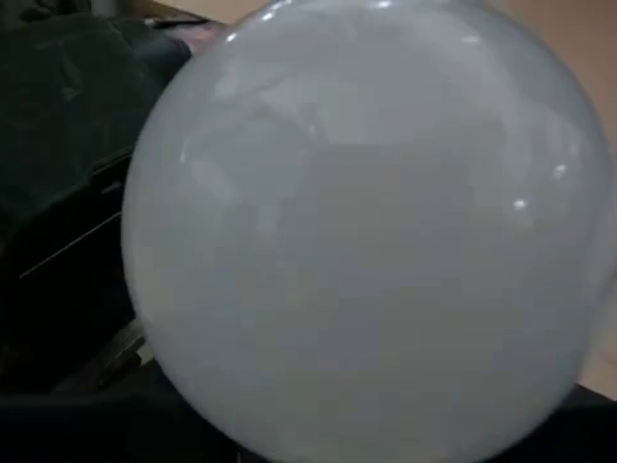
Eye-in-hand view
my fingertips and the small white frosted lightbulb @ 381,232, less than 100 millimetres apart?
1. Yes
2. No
1
